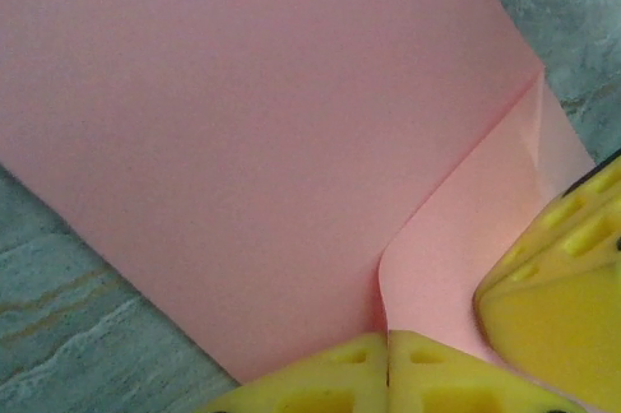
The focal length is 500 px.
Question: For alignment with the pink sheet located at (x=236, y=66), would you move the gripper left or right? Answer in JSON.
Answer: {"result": "left"}

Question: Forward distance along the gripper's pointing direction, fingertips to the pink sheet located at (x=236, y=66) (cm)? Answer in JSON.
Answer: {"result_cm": 1.5}

